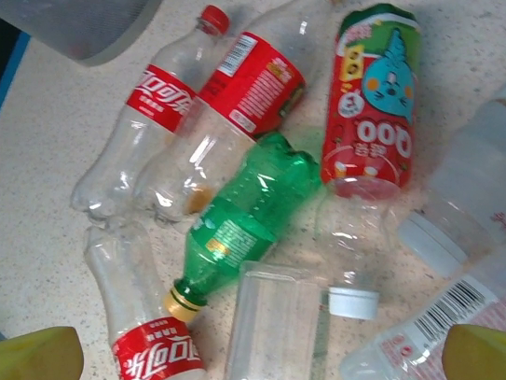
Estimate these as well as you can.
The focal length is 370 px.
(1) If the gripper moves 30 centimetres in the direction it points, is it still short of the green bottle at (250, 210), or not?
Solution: no
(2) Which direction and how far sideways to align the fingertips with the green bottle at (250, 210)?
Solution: 0.6 centimetres left
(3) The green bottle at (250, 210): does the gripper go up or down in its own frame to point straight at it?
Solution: down
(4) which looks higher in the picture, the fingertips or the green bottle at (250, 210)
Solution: the green bottle at (250, 210)
